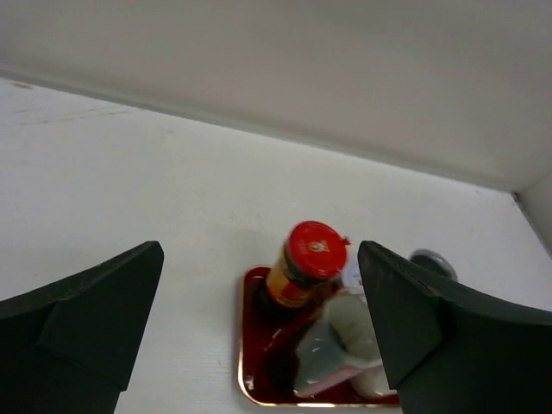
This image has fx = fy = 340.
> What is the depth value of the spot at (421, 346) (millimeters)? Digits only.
90
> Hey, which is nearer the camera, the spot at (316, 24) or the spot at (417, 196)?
spot at (316, 24)
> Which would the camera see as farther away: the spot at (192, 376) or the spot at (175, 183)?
spot at (175, 183)
